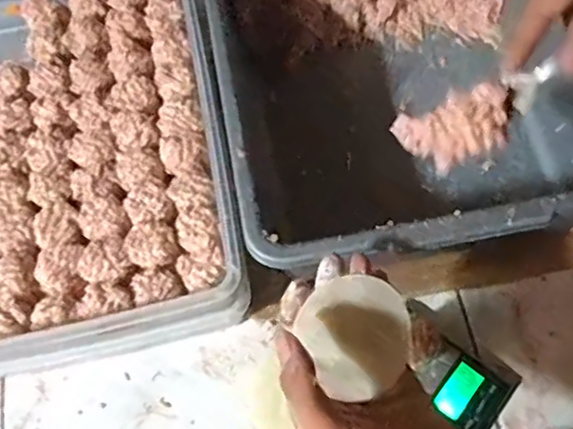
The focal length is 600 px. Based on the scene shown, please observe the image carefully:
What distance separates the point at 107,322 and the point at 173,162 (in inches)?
5.41

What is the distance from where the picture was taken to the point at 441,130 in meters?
0.37

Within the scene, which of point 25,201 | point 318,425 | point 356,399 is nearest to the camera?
point 318,425

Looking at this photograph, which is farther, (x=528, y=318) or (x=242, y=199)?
(x=528, y=318)

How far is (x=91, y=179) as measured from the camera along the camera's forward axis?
0.48 m

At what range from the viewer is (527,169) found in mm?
561

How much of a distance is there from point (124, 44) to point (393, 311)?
33.5 centimetres

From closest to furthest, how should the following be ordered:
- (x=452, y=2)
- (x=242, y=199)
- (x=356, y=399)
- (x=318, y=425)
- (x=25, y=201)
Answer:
1. (x=318, y=425)
2. (x=356, y=399)
3. (x=242, y=199)
4. (x=25, y=201)
5. (x=452, y=2)

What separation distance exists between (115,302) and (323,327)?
158mm

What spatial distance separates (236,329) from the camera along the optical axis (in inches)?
20.91

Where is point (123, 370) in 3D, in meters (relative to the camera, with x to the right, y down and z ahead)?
(-0.139, 0.134, 0.516)

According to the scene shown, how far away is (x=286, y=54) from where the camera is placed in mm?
607

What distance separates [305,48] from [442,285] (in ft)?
0.89

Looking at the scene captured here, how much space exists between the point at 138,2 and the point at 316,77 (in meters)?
0.18

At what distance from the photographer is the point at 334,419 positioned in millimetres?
319

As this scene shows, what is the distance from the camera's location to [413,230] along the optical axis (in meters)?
0.41

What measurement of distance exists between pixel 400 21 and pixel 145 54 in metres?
0.27

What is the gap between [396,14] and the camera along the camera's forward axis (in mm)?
620

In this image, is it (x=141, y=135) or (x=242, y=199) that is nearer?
(x=242, y=199)

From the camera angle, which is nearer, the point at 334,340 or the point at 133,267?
the point at 334,340

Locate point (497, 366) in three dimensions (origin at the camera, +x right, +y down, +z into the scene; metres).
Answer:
(0.178, 0.128, 0.507)

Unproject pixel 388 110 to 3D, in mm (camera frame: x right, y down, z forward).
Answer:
(103, -105, 608)

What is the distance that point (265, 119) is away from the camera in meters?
0.60
